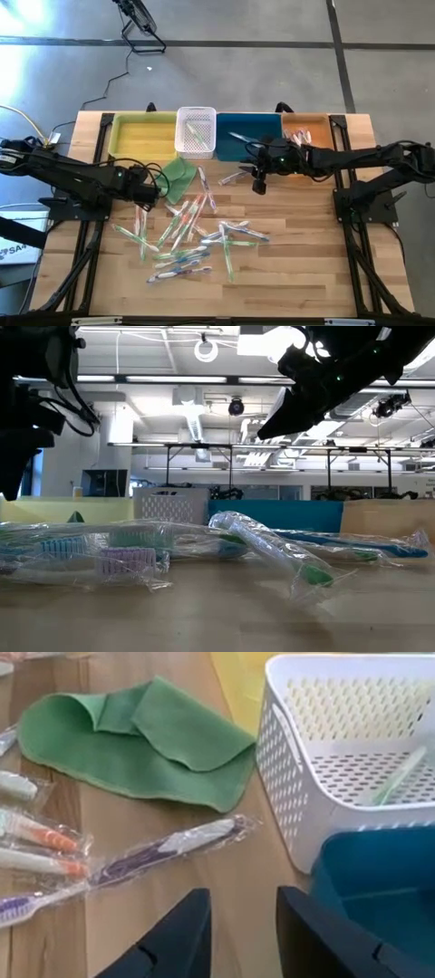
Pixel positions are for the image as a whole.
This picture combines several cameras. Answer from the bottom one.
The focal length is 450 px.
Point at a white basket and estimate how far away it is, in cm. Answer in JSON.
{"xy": [406, 771], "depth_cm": 36.7}
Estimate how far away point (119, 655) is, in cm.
44.1
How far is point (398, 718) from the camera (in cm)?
38.6
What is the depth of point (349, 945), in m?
0.073
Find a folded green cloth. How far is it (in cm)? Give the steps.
Pixel: (144, 740)
Edges: (36, 701), (251, 773)
Size in pixels = √((251 - 36)² + (773 - 701)²) = 227 px
Actual size ≈ 17.5 cm
Distance from the camera = focal length · actual size / size in pixels = 450 · 17.5 / 227 = 34.7 cm
